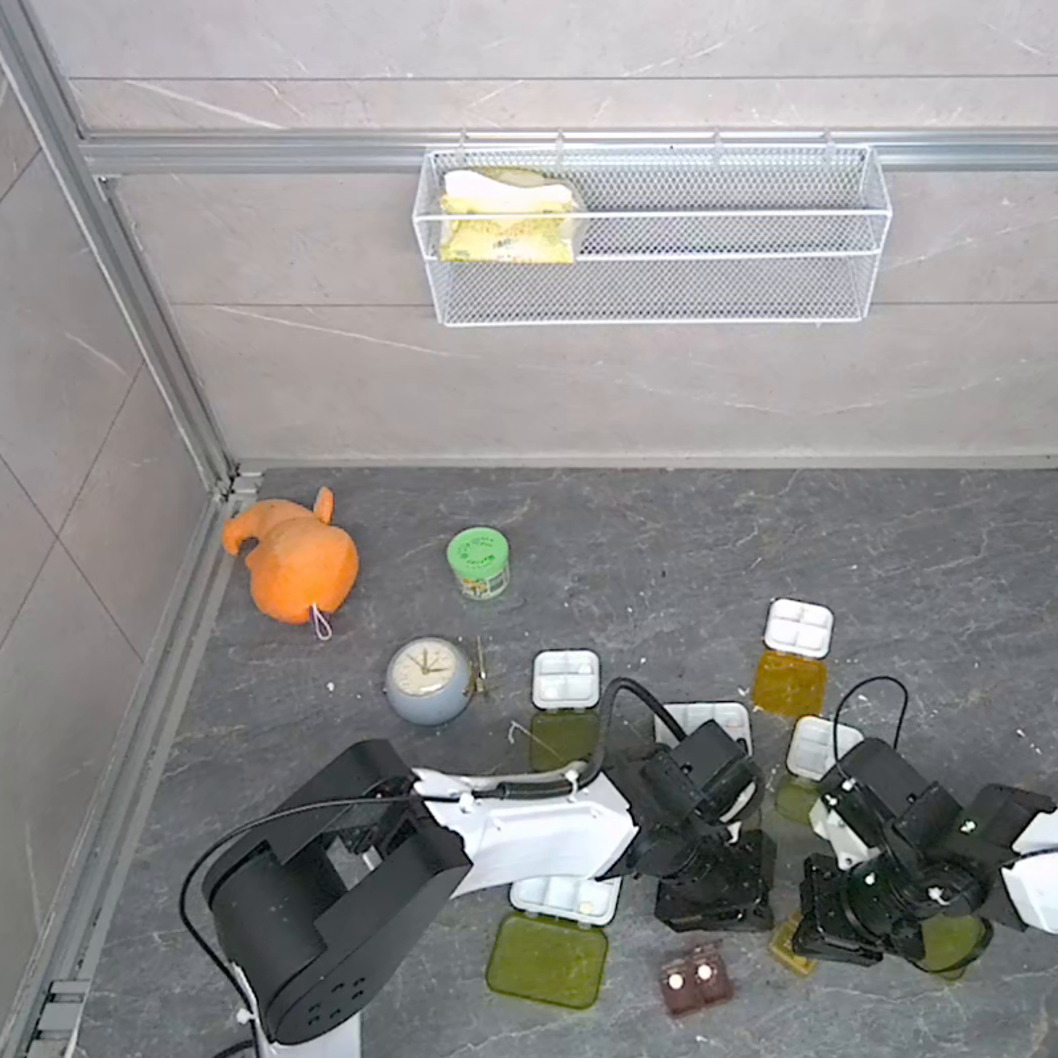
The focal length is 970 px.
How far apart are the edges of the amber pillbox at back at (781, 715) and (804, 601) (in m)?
0.137
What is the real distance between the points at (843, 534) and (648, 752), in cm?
52.2
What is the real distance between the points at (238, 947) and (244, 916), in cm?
1.5
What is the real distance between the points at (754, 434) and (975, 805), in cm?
67.3
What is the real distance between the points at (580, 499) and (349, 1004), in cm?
77.3
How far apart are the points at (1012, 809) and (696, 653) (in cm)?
46.7
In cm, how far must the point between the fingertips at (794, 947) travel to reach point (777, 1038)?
7.4
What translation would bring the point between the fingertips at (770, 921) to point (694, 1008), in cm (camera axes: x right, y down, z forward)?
-6.9, 6.0, -3.4
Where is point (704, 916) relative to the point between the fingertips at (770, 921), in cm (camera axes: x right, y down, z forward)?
-6.4, -3.1, -6.8
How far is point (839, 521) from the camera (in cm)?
117.8
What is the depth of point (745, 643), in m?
1.062
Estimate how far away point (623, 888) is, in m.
0.884
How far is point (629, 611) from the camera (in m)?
1.090
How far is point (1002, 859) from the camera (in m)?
0.595
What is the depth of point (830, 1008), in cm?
82.6
